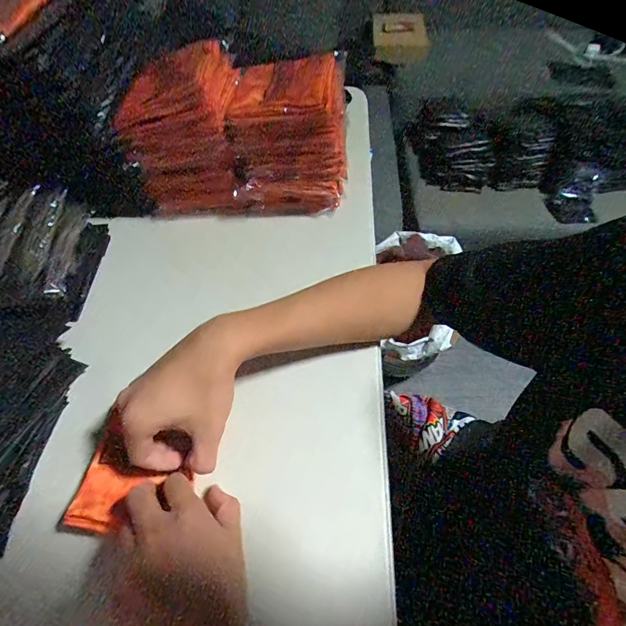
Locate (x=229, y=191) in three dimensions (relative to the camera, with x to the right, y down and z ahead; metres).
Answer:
(-0.114, -0.167, 0.512)

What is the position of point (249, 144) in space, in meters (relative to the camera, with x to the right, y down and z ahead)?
(-0.077, -0.205, 0.454)

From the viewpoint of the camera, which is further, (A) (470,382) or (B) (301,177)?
(A) (470,382)

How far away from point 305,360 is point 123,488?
211mm

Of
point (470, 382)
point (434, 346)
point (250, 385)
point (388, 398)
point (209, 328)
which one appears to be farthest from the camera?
point (470, 382)

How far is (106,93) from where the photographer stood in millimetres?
456

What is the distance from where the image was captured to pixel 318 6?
40.8cm

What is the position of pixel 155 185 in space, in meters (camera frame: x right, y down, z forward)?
(-0.216, -0.175, 0.512)

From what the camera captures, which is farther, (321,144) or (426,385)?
(426,385)

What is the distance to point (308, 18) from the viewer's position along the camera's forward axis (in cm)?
43.2

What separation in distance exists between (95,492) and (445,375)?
976 mm

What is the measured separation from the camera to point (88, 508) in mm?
321

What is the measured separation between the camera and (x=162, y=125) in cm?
45.5

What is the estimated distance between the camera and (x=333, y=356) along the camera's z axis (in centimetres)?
42.3

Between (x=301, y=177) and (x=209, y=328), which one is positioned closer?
(x=209, y=328)

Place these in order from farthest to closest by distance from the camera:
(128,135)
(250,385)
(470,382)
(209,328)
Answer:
(470,382) > (128,135) > (250,385) > (209,328)

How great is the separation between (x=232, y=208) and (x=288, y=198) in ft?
0.274

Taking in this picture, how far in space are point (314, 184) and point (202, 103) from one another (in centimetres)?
16.2

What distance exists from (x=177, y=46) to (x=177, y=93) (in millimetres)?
50

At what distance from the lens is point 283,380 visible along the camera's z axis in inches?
16.45

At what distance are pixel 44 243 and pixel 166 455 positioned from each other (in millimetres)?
291

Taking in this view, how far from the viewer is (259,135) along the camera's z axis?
0.444 metres

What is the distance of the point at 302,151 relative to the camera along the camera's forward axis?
45.5 centimetres
